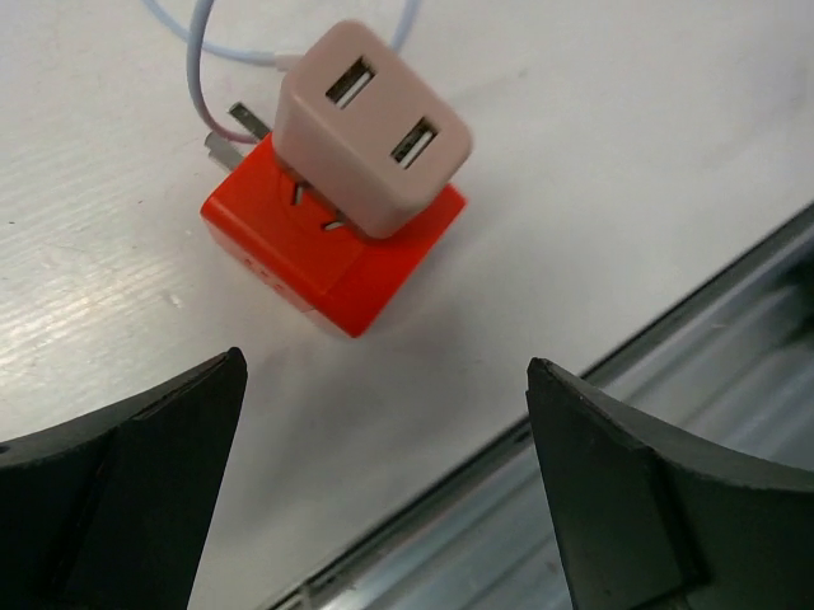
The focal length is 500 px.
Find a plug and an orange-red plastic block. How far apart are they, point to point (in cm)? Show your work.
Plug: at (363, 130), depth ~ 10.5 cm
Orange-red plastic block: at (340, 276), depth ~ 14.7 cm
Difference across the image ~ 3.0 cm
Depth difference = 14.7 - 10.5 = 4.2 cm
Straight-line distance = sqrt(difference across the image**2 + depth difference**2) = sqrt(3.0**2 + 4.2**2) = 5.2 cm
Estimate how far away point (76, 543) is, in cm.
7.4
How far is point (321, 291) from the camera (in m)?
0.145
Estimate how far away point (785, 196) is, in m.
0.282
